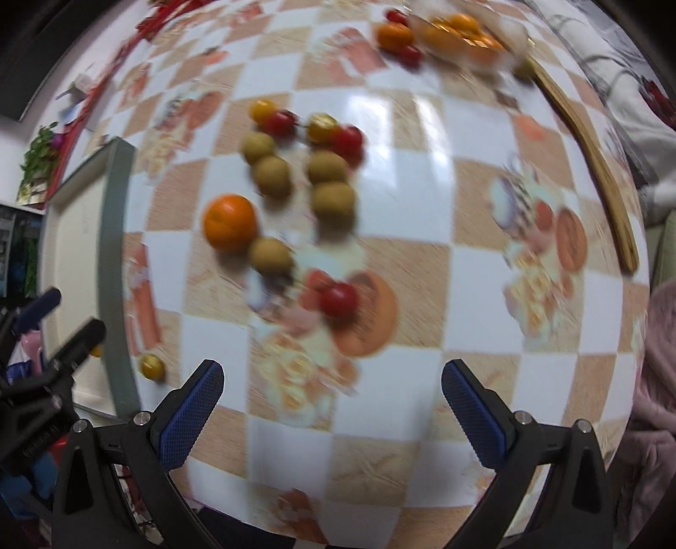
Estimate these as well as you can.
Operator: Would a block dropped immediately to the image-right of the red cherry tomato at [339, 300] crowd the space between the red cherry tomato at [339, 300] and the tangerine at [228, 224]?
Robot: No
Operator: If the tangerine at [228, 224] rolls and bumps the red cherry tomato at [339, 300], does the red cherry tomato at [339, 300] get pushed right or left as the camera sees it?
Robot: Right
